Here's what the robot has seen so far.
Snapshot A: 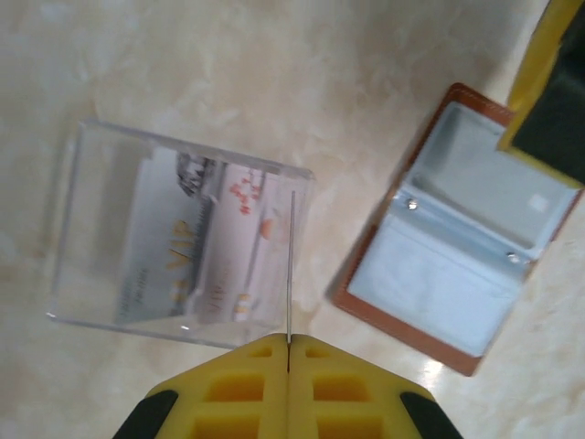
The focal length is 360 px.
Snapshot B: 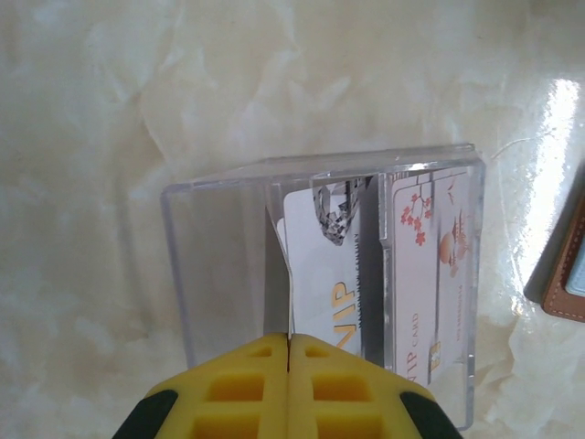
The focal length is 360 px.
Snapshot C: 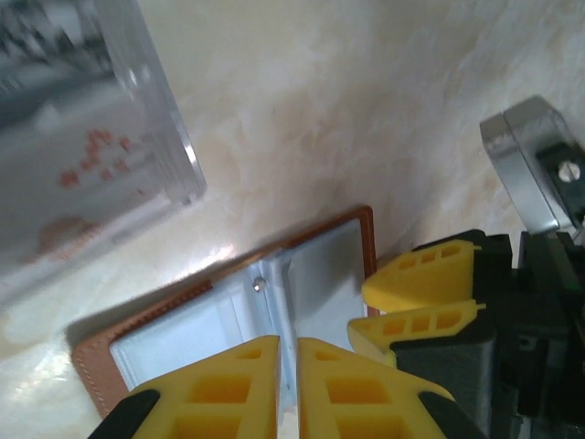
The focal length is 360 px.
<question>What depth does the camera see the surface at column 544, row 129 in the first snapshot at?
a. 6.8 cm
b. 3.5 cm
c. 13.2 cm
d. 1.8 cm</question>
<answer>c</answer>
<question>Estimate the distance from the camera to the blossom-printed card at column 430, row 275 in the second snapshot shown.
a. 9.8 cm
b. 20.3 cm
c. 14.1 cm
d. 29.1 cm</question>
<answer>c</answer>
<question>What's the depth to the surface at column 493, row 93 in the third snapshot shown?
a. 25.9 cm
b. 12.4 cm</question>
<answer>a</answer>
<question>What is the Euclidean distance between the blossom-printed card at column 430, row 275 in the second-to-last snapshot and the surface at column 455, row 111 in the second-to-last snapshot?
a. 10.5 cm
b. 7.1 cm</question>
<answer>b</answer>
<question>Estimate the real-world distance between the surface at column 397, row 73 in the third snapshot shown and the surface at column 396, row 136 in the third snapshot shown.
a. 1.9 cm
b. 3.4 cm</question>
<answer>b</answer>
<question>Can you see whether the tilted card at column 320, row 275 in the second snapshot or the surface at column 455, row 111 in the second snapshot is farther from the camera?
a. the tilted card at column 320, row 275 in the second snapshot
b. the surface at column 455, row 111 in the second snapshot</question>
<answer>b</answer>
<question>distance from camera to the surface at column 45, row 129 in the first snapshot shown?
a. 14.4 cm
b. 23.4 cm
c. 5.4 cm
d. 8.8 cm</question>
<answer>b</answer>
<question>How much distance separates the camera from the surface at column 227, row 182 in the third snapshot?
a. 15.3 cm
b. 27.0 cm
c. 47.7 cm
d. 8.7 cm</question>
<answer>a</answer>
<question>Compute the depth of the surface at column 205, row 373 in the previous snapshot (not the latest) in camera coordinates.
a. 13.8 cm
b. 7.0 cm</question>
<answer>b</answer>
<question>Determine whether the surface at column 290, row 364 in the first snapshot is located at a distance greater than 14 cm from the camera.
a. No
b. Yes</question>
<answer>a</answer>
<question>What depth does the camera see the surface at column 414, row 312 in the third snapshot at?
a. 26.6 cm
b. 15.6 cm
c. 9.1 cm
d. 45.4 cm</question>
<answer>b</answer>
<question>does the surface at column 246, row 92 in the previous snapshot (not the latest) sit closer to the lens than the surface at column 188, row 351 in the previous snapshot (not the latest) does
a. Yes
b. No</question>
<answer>a</answer>
